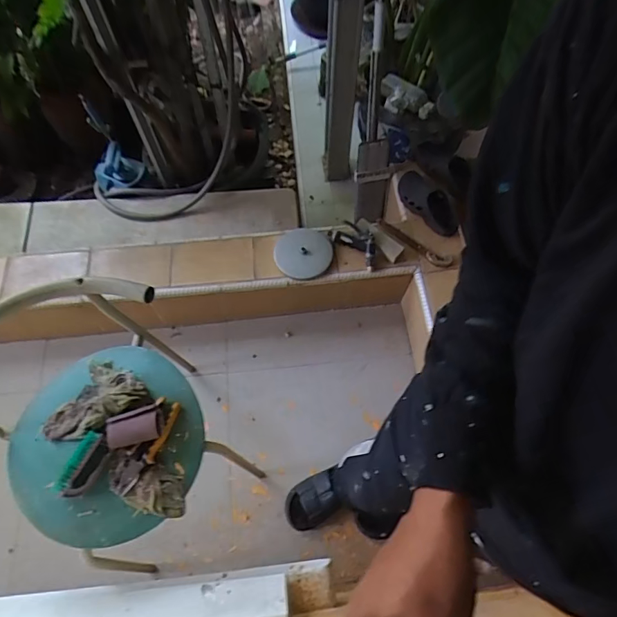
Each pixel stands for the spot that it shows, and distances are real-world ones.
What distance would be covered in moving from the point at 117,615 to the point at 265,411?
63.6 cm

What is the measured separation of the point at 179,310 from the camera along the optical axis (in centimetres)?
134.3

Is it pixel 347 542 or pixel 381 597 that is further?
pixel 347 542

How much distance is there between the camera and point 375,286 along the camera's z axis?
1.350 meters

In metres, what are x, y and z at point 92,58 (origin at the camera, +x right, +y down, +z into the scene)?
(-0.564, -0.653, 1.195)

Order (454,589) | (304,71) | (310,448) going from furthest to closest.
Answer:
(304,71), (310,448), (454,589)

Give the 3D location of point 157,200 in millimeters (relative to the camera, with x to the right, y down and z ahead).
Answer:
(-493, -351, 1492)

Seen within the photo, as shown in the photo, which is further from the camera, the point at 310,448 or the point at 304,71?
the point at 304,71

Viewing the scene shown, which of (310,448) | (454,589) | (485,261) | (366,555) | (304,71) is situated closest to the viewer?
(454,589)

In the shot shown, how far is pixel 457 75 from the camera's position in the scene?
0.988 meters

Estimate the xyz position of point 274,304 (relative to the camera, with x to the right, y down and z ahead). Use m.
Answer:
(-0.103, -0.011, 1.380)

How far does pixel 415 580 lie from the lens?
0.291m

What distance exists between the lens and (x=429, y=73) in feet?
4.609

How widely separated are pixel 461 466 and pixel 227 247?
3.793 ft

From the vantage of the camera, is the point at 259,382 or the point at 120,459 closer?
the point at 120,459

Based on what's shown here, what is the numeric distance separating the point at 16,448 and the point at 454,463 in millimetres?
941

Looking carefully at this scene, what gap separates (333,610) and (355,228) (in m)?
0.930

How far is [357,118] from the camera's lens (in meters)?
1.507

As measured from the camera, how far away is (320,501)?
120.3 centimetres

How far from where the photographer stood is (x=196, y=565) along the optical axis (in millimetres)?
1206

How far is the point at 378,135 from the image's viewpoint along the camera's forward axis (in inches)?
55.51

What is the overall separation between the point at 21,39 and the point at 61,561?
159.0cm

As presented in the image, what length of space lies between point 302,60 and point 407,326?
3.623 ft
